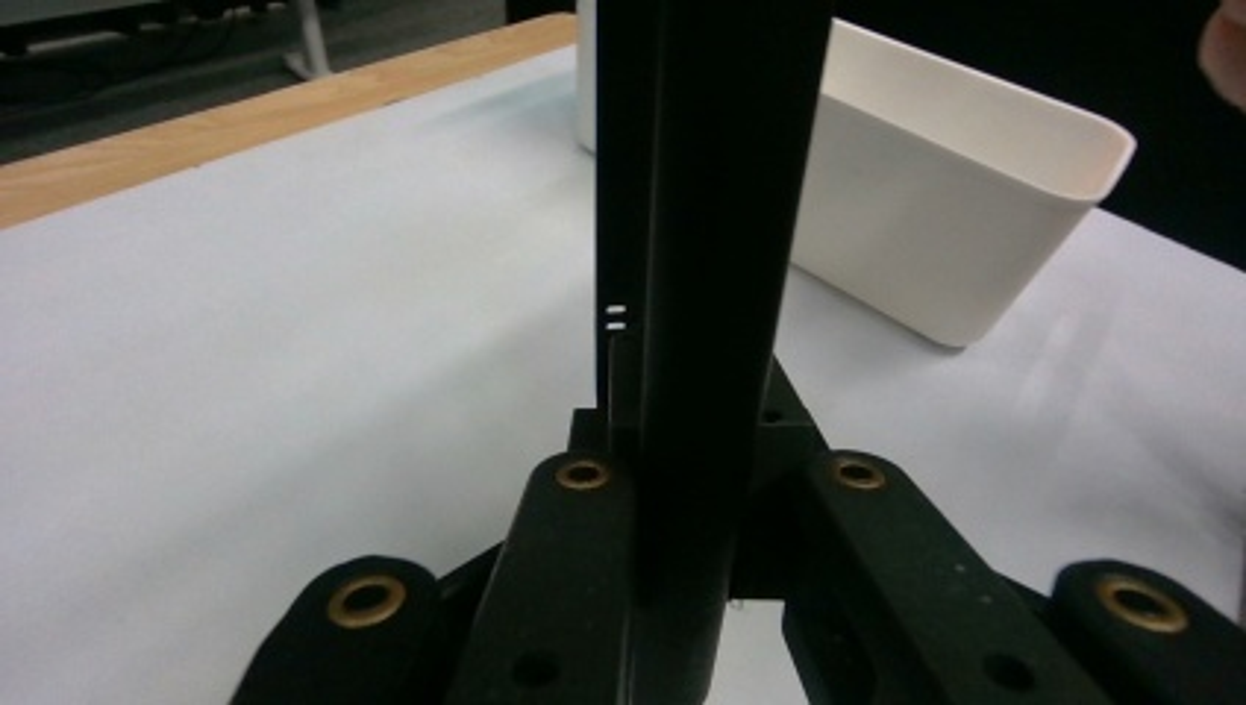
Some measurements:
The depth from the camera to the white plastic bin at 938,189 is 27 cm.
